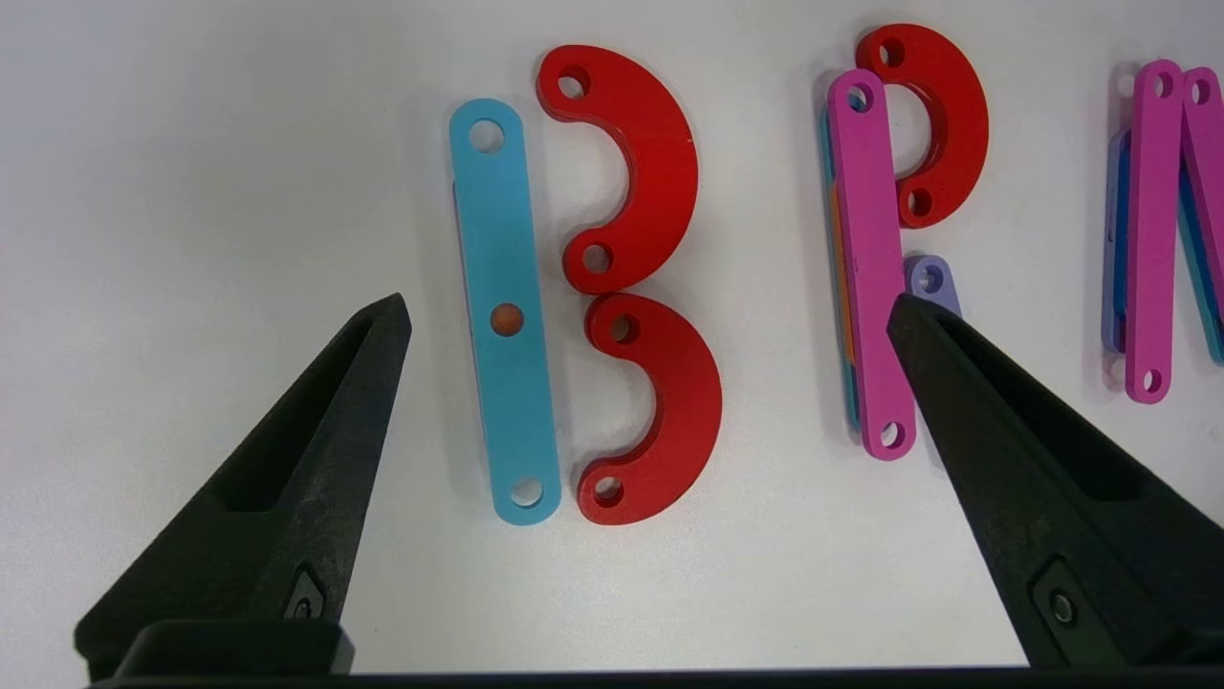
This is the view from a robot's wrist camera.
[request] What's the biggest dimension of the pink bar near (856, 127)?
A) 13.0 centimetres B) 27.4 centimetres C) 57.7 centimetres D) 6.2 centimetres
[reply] A
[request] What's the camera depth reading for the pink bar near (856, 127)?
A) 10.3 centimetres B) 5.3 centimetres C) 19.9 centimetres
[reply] C
